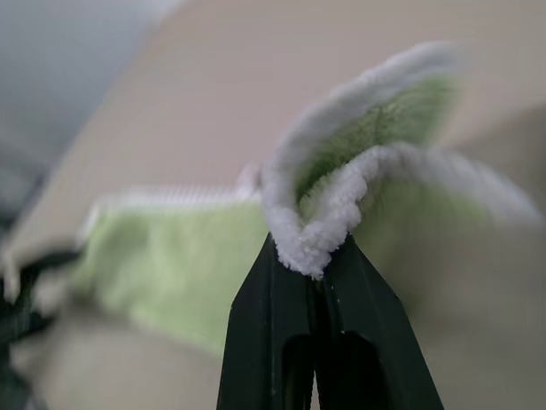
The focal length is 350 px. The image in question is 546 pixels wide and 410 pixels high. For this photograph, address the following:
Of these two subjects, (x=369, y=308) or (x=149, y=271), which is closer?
(x=369, y=308)

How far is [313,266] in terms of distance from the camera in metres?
0.067

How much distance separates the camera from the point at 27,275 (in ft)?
0.995

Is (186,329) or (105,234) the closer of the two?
(186,329)

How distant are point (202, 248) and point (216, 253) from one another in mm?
17

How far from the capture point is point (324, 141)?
80 mm

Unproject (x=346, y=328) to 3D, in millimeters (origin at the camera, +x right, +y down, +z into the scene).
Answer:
(12, 21, 59)

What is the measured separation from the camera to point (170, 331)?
9.43 inches

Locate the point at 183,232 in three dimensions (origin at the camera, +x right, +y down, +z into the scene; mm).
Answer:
(-70, 21, 275)

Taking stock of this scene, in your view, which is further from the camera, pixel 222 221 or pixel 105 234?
pixel 105 234

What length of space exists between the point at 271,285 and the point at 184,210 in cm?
23.6

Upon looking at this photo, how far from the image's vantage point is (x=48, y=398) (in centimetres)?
28.9

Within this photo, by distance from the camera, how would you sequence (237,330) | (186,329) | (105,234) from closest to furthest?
(237,330)
(186,329)
(105,234)

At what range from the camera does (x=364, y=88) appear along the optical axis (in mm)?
77

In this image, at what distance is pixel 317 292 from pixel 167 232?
0.800 feet

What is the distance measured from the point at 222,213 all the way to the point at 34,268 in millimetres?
191

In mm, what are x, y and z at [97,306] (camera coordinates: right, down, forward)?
(-161, 93, 316)

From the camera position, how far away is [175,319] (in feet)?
0.789

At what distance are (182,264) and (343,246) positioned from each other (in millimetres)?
208

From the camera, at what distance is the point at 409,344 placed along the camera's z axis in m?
0.060

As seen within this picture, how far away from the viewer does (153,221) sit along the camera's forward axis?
1.016 ft

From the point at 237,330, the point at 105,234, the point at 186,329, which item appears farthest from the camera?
the point at 105,234

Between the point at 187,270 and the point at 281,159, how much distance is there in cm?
19.6
